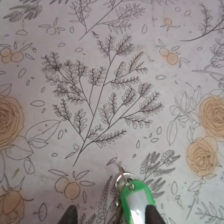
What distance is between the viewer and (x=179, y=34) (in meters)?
0.174

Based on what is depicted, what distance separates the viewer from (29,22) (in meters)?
0.150

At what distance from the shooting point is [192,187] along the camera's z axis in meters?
0.126

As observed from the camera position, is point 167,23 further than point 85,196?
Yes

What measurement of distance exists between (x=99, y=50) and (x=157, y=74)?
0.056 m

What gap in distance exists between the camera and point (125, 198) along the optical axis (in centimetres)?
11.2

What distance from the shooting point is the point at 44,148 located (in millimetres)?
118

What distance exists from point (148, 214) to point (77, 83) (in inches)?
4.02

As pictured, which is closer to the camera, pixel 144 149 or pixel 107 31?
pixel 144 149

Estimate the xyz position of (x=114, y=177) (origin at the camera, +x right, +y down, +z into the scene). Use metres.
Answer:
(0.002, 0.045, 0.119)

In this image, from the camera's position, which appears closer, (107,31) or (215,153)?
(215,153)

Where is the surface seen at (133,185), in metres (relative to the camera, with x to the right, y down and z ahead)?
(0.015, 0.050, 0.116)

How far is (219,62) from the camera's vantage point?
0.171m

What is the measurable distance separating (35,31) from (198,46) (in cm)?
15.8

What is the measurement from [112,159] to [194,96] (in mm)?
94

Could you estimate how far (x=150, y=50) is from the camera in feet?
0.530

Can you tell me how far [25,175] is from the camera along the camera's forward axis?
111mm

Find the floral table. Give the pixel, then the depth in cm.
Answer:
(138, 92), 14.5 cm
